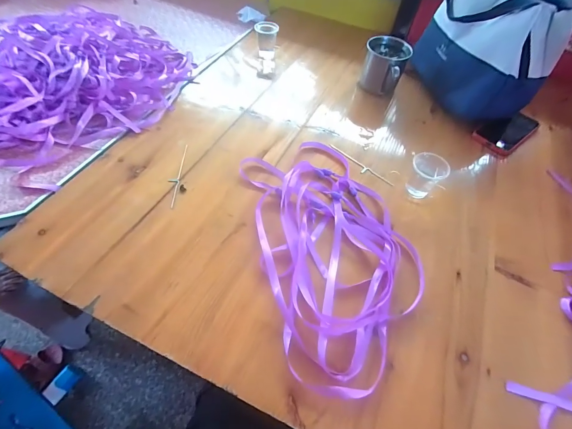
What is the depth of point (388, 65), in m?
0.533
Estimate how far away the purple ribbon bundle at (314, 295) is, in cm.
38.2
